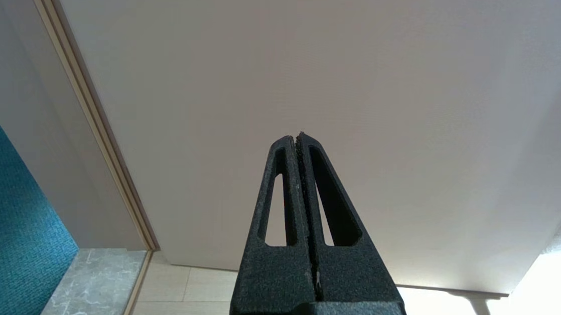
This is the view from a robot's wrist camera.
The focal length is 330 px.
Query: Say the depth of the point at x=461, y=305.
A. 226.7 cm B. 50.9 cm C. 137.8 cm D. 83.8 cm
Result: D. 83.8 cm
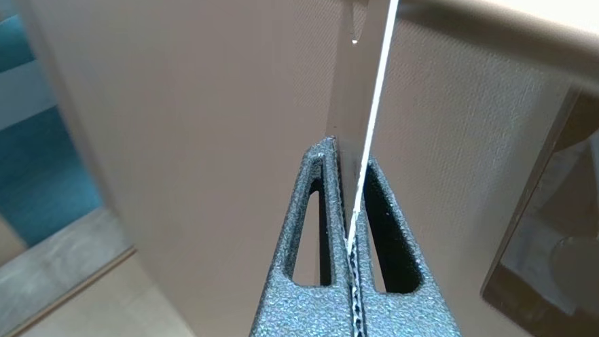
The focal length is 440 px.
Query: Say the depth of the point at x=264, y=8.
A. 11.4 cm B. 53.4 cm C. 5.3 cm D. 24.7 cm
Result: D. 24.7 cm
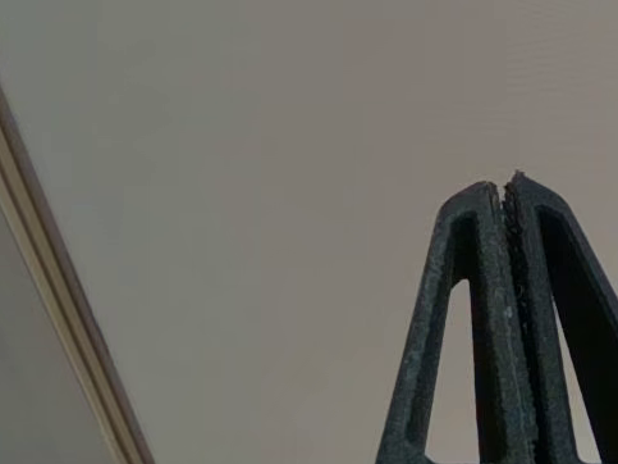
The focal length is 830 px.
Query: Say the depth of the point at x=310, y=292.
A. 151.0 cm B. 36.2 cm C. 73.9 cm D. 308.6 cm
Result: C. 73.9 cm
